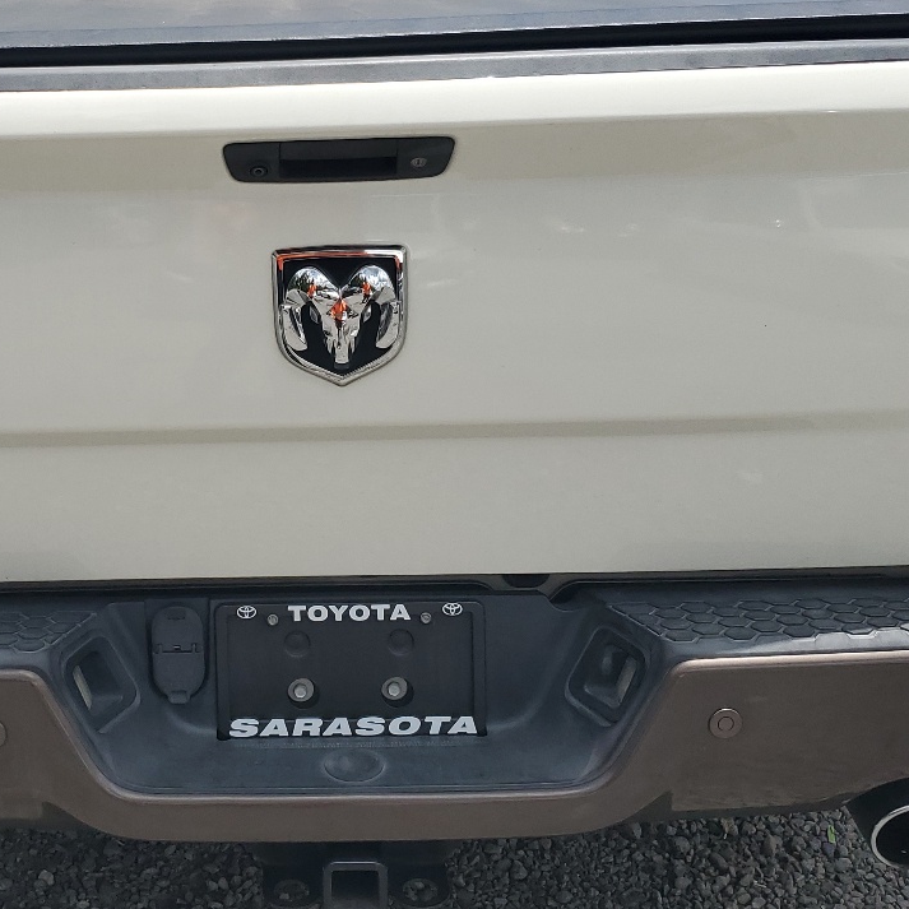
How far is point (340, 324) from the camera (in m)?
1.712
